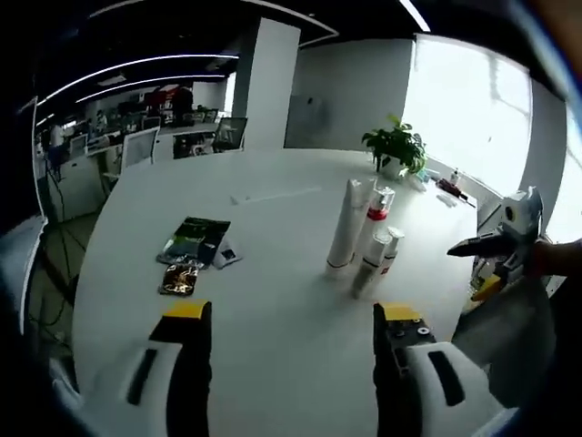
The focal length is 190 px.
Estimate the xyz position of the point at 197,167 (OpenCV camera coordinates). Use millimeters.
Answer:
(-418, -218, 735)

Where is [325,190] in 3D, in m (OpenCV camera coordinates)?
(0.108, -0.097, 0.665)

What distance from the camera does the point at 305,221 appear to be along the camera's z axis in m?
0.476

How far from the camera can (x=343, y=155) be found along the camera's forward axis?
1304mm

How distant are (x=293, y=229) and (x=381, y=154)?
778 mm

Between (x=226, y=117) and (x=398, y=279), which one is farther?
(x=226, y=117)

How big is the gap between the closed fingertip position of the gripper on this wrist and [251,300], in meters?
0.173

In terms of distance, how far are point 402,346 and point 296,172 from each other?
779mm

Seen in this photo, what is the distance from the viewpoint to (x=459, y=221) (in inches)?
25.11

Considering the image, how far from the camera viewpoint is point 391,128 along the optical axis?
2177mm

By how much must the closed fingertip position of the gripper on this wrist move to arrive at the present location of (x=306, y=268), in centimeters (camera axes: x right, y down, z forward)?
(2.3, 4.0, 21.7)

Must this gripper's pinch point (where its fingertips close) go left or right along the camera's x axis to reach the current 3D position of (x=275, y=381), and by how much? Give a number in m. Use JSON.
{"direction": "left", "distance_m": 0.020}

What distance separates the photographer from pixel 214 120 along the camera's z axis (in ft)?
9.998

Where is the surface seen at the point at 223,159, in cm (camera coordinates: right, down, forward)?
(-34.6, -28.5, 85.7)

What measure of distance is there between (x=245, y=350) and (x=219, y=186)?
52.0 centimetres

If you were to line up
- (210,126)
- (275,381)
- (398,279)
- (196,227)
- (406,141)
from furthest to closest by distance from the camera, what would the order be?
(210,126) → (406,141) → (196,227) → (398,279) → (275,381)

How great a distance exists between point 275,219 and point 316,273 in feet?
0.607

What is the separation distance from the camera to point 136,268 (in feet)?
0.865

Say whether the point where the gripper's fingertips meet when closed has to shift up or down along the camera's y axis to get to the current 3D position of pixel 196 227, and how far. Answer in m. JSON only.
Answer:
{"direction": "up", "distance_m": 0.031}

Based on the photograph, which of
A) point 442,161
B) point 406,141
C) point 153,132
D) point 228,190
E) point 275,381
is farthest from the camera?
point 442,161

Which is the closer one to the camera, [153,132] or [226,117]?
[153,132]

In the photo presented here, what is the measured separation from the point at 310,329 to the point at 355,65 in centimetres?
339.2

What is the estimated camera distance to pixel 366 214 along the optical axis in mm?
283

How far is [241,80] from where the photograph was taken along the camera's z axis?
2333 mm

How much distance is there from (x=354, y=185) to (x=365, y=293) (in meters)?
0.191

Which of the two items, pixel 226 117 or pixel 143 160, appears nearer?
pixel 143 160

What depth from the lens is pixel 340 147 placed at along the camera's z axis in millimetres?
2935
